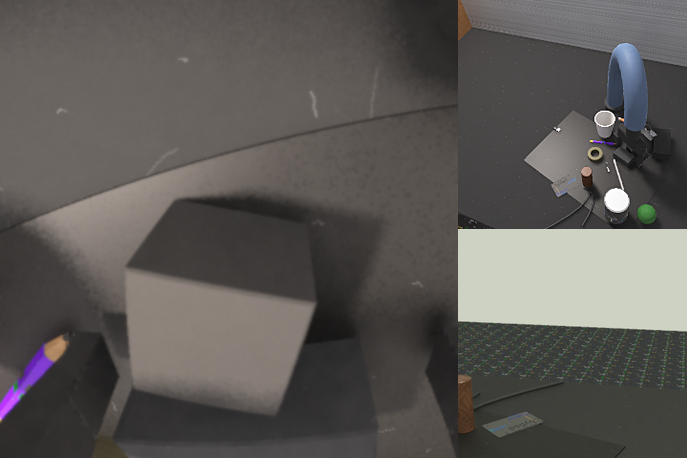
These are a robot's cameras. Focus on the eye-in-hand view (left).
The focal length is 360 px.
Pick the nearer of the block at column 258, row 446 and the pencil at column 33, row 373.
=> The block is the nearer one.
From this vantage point, how far off is the point at column 188, row 163?
=> That's 7.9cm.
Which of the two, the point at column 397, row 143 or the point at column 425, row 455, is further from the camera?
=> The point at column 425, row 455 sits farther back.
how far is the pencil at column 33, row 373 from the block at column 258, row 446 in real life
=> Close to 8.7cm.
Depth to the point at column 399, row 95, please.
=> 6.7cm, roughly.
how far away is the point at column 126, row 33 from the camera in this shot
=> 6.9cm or so.
what's the real distance the point at column 188, row 163 to the point at column 425, row 455
=> That's roughly 15.2cm.
